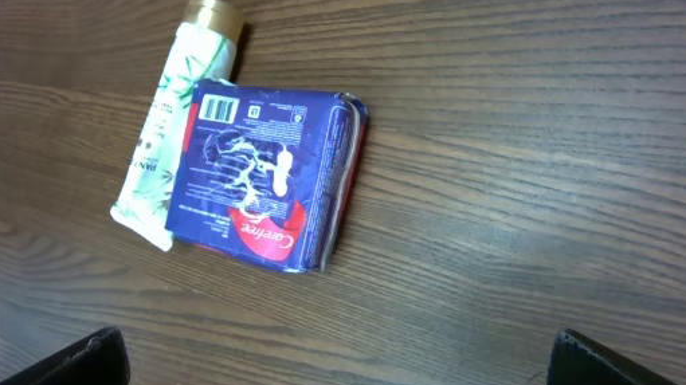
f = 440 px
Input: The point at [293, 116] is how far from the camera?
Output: 288 millimeters
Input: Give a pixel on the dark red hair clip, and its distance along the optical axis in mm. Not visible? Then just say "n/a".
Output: n/a
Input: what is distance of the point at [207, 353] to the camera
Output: 365 millimeters
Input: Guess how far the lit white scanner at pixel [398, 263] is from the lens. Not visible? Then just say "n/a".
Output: n/a
